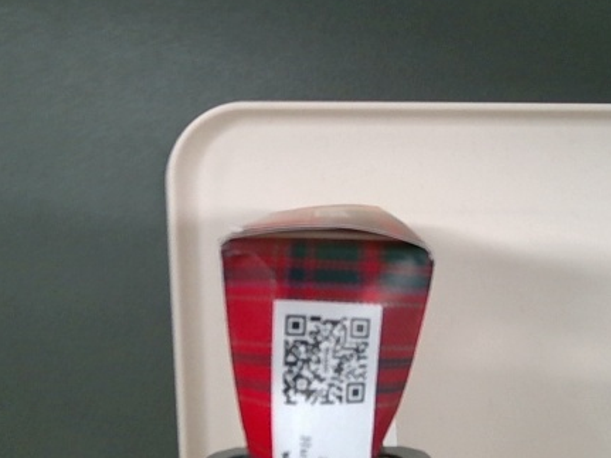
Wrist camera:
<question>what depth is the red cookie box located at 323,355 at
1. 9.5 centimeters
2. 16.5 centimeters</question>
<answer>1. 9.5 centimeters</answer>
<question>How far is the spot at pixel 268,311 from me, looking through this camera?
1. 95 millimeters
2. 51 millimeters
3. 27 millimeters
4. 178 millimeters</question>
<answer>1. 95 millimeters</answer>
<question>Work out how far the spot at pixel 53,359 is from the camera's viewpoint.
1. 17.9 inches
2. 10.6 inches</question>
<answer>2. 10.6 inches</answer>
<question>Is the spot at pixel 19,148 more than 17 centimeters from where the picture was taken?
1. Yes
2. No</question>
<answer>1. Yes</answer>
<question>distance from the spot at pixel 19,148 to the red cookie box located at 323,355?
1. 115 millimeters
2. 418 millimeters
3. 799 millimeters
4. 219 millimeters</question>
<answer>4. 219 millimeters</answer>
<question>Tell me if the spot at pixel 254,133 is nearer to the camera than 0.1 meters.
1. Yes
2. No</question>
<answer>2. No</answer>
